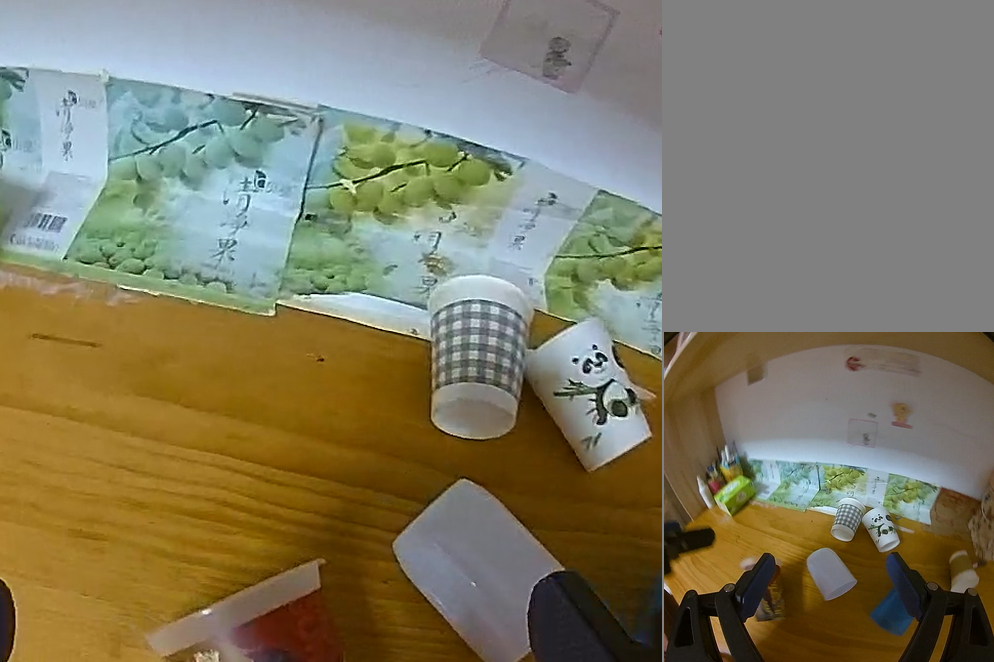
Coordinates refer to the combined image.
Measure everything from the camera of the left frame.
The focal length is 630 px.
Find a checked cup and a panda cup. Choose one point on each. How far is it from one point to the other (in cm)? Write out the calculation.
Checked cup: pixel (475, 355), depth: about 35.0 cm
Panda cup: pixel (594, 395), depth: about 35.1 cm
Gap across the image: about 8.4 cm
Depth gap = 35.1 - 35.0 = 0.1 cm
Distance = sqrt(gap across the image^2 + depth gap^2) = sqrt(8.4^2 + 0.1^2) = 8.4 cm
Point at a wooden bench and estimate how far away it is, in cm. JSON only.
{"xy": [81, 452], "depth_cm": 34.2}
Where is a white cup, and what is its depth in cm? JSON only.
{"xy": [475, 570], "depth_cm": 28.6}
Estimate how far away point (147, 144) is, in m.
0.439
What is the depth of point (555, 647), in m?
0.096
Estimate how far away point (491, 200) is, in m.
0.429
